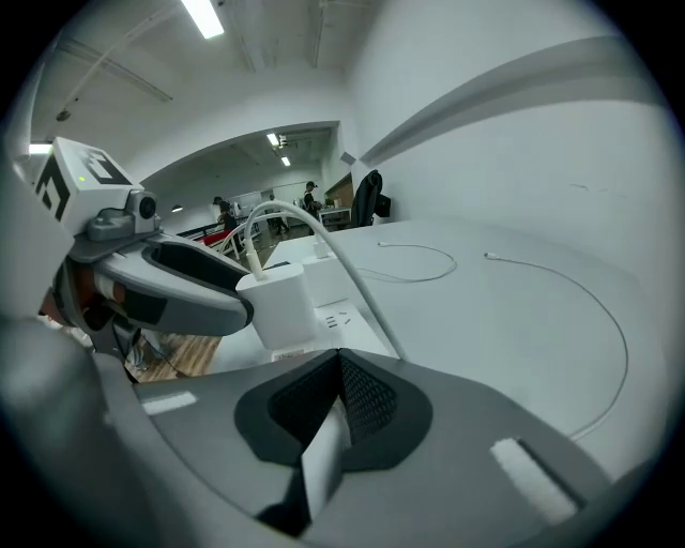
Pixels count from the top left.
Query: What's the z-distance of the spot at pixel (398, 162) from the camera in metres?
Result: about 1.402 meters
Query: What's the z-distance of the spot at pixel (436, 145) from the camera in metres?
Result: about 0.885 meters
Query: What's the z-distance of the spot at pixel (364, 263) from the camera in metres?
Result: about 0.364 meters
